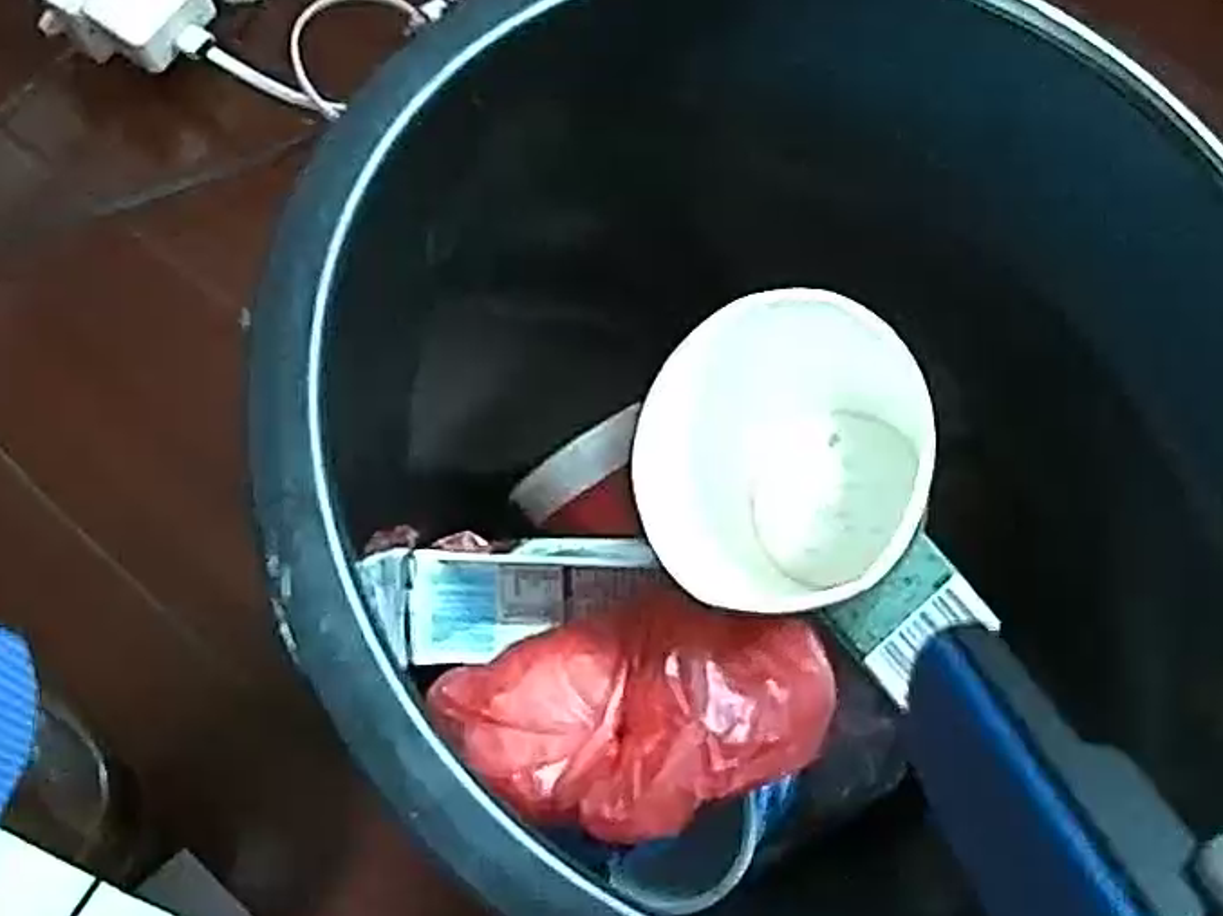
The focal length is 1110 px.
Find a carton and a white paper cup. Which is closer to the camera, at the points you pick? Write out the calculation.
Carton: at (490, 600), depth ≈ 32.6 cm
White paper cup: at (788, 448), depth ≈ 24.4 cm
Comparison: 24.4 < 32.6
Answer: white paper cup
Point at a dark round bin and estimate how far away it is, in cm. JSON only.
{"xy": [308, 356], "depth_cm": 19.2}
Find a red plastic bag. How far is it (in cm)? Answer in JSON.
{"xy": [636, 718], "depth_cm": 24.3}
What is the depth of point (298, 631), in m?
0.169
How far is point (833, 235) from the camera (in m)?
0.328
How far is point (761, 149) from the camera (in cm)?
30.6
